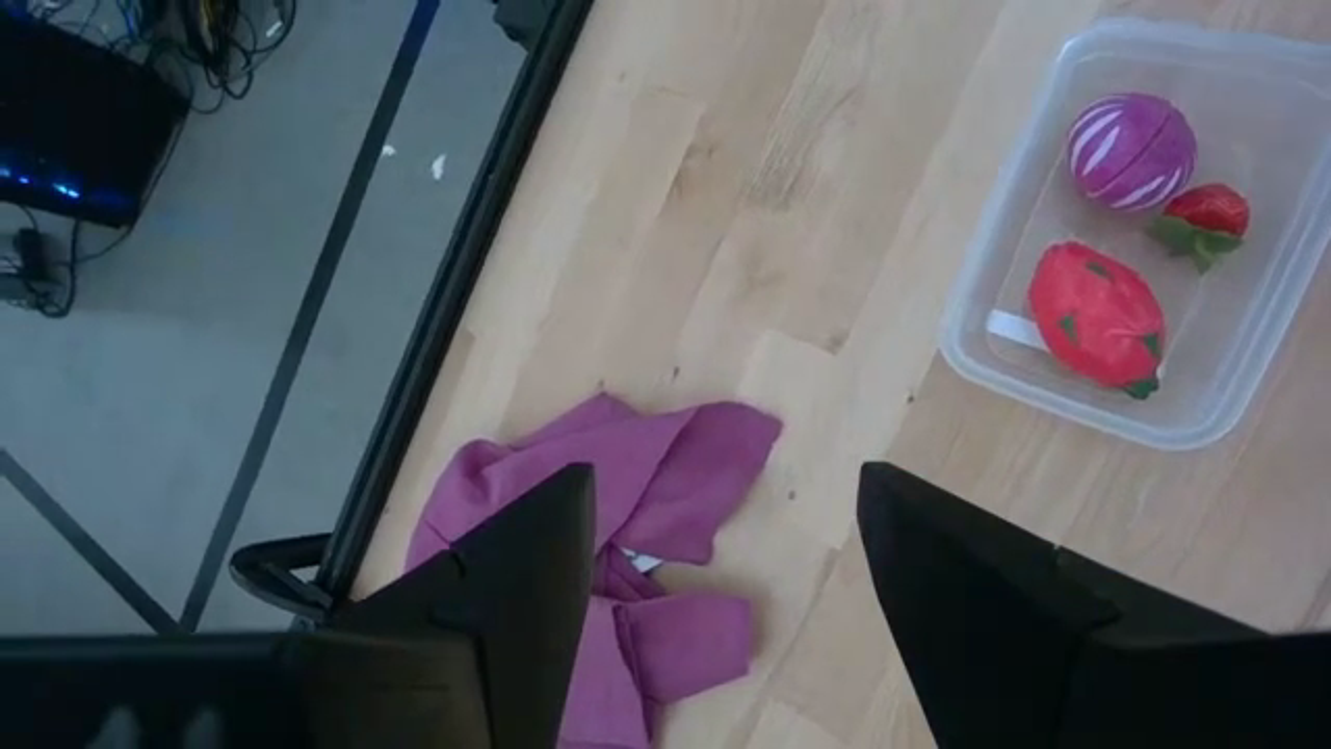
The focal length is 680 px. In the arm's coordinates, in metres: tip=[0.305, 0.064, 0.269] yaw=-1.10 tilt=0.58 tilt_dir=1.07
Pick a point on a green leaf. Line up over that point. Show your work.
Green leaf: at (1201, 242)
Spot straight below the gripper: (868, 472)
Offset right in the picture ≈ 0.151 m
Offset up in the picture ≈ 0.104 m
Picture right, in the arm's axes = (cos(yaw), sin(yaw)) = (cos(-1.10), sin(-1.10)) = (0.454, -0.891)
Picture up, in the arm's axes = (-sin(yaw), cos(yaw)) = (0.891, 0.454)
Move = offset right × picture right + offset up × picture up = 0.151 × (0.454, -0.891) + 0.104 × (0.891, 0.454) = (0.161, -0.087) m
New position = tip + move = (0.305, 0.064) + (0.161, -0.087) = (0.466, -0.023) m
Distance to move = √(0.161² + (-0.087)²) = 0.183 m
Lined up before moving (within 0.02 m)? 0.183 ≥ 0.02, so no
